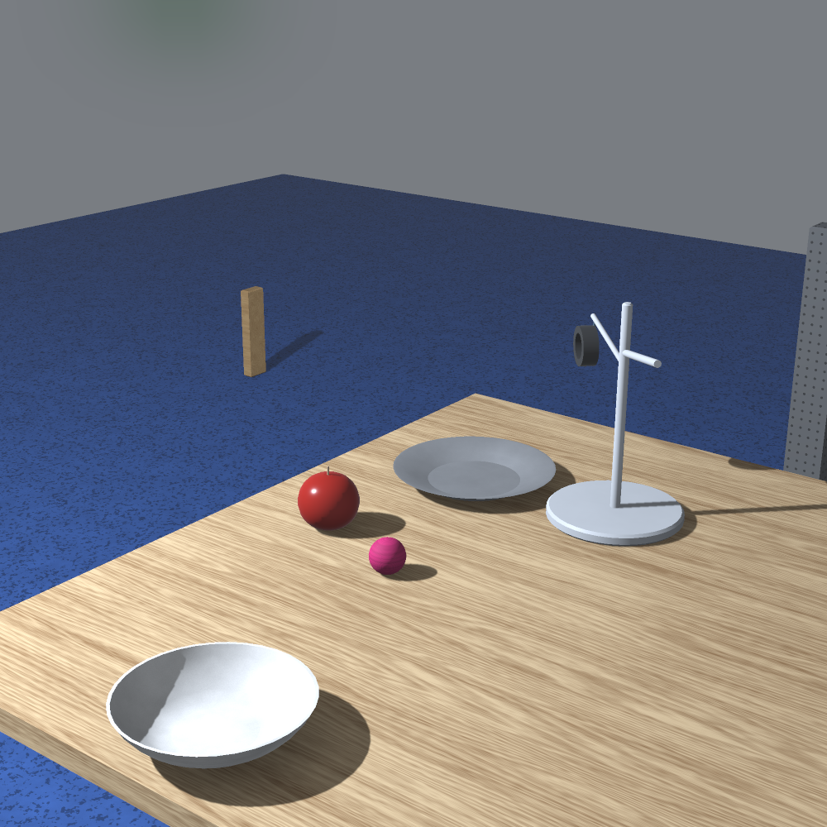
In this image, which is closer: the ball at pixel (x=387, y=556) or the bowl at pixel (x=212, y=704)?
The bowl
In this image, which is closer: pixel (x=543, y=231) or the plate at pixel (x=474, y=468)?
The plate at pixel (x=474, y=468)
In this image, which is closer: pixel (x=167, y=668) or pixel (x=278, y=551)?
Pixel (x=167, y=668)
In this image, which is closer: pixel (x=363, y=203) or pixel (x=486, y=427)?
Pixel (x=486, y=427)
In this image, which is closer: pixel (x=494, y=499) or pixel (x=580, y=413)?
Pixel (x=494, y=499)
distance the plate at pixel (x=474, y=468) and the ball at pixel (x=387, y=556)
About 0.31 m
